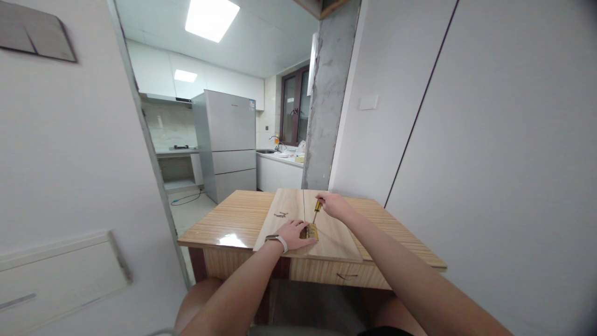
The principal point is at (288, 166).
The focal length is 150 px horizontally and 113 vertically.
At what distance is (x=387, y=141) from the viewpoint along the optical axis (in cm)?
78.4

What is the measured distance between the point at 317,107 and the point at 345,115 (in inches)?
8.62

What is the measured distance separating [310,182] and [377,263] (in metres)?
0.94

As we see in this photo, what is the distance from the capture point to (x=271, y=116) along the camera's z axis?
2552mm

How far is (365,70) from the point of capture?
0.76m

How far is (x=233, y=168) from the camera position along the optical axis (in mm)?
1816

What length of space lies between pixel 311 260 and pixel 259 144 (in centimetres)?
286.7

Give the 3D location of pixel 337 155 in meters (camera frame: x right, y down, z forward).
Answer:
(0.346, -0.101, 1.033)

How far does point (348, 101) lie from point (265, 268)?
1.06 meters

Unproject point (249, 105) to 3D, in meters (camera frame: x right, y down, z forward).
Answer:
(-0.435, -0.884, 1.606)

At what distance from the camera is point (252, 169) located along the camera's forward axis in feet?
6.61

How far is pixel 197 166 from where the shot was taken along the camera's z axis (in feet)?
6.99

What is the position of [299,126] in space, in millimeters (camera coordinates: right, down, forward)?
(158, -803, 2230)

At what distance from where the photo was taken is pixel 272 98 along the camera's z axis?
241.7 cm

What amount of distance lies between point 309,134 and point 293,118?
4.387 feet

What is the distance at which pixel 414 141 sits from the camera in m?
0.72

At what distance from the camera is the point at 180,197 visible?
2.17 meters

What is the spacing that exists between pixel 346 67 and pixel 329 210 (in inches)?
39.10
